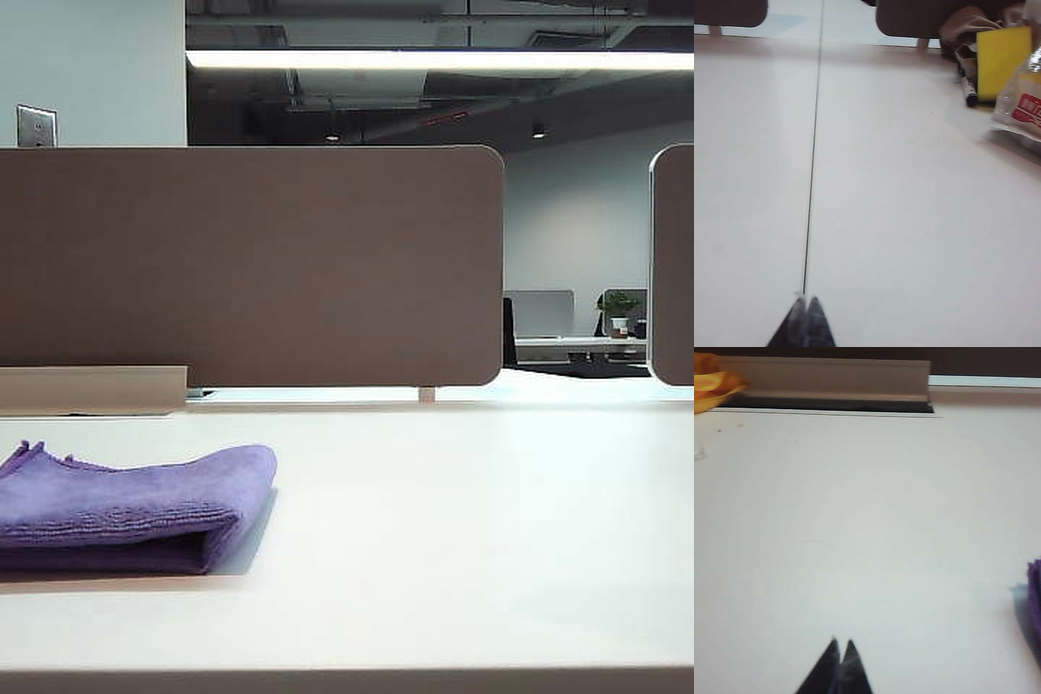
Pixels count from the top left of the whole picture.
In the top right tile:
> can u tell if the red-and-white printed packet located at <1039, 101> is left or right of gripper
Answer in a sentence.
Relative to the end effector, the red-and-white printed packet located at <1039, 101> falls on the right.
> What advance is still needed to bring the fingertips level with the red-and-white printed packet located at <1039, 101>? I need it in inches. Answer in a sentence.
The approach depth from the fingertips to the red-and-white printed packet located at <1039, 101> is about 10.9 in.
